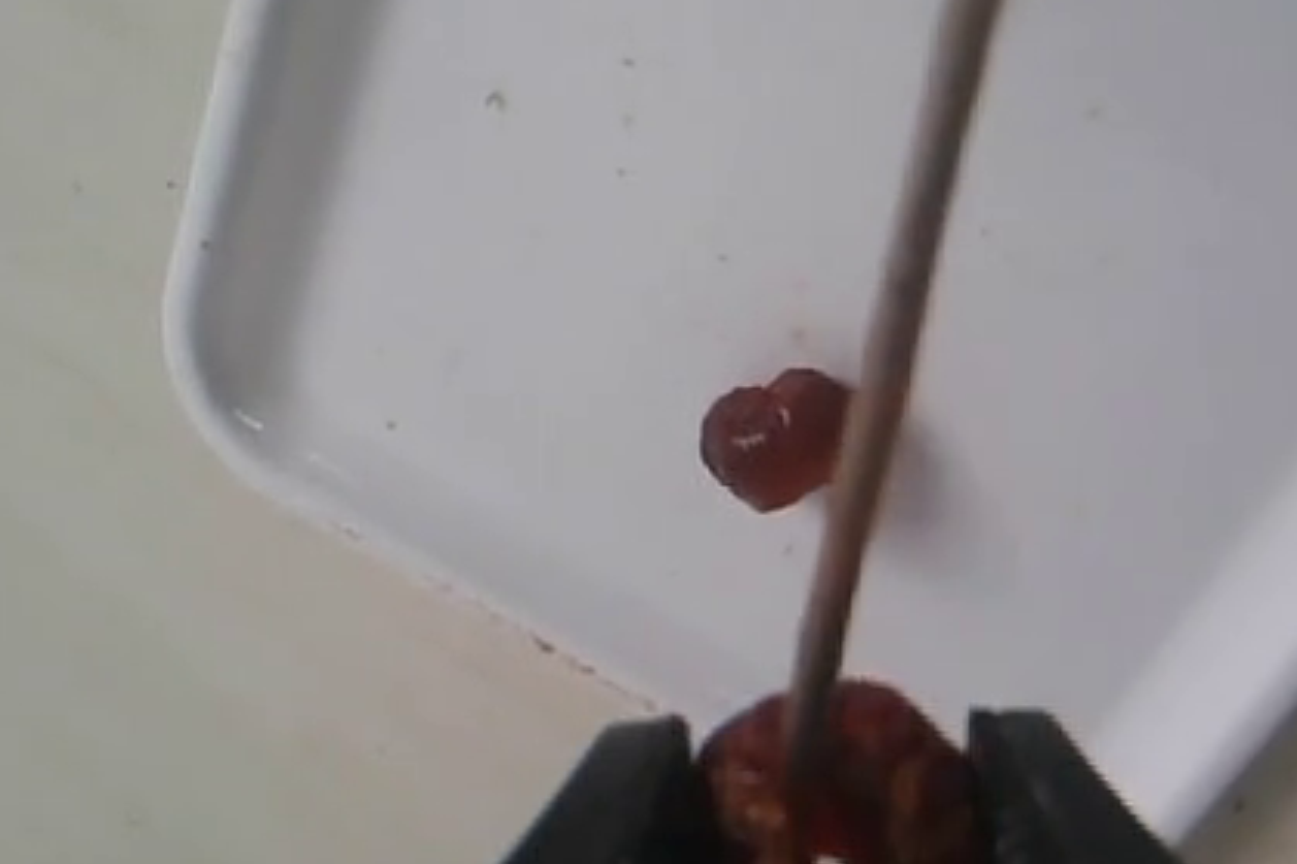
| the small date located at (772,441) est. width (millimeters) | 21 |
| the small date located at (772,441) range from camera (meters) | 0.23 |
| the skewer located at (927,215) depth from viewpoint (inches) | 9 |
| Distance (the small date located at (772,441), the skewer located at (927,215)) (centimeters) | 4 |
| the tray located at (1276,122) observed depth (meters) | 0.20 |
